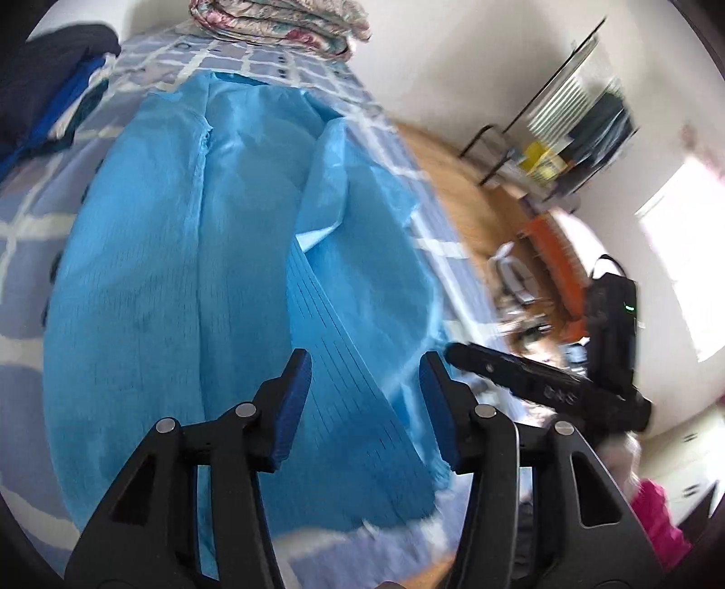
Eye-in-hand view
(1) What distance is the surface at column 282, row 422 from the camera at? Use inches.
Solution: 3.0
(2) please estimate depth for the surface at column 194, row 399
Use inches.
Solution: 6.8
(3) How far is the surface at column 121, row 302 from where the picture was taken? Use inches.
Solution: 6.9
